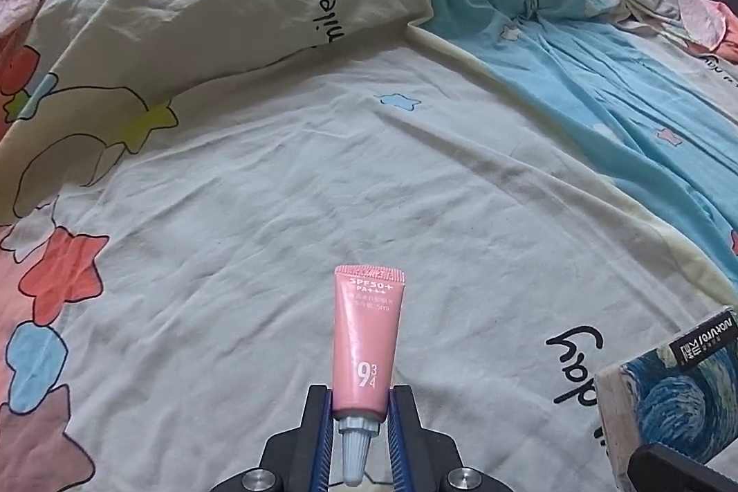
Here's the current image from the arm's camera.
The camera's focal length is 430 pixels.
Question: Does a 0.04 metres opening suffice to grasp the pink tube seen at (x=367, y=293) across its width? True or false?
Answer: true

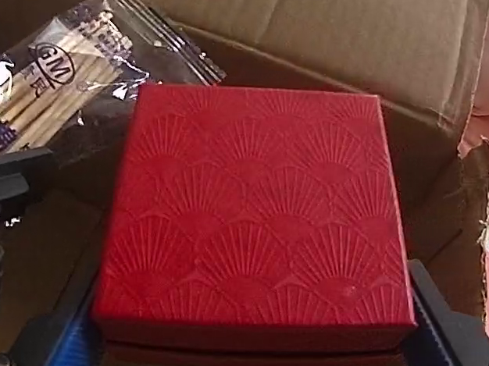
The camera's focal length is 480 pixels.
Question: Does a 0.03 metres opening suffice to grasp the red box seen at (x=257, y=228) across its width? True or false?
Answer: false

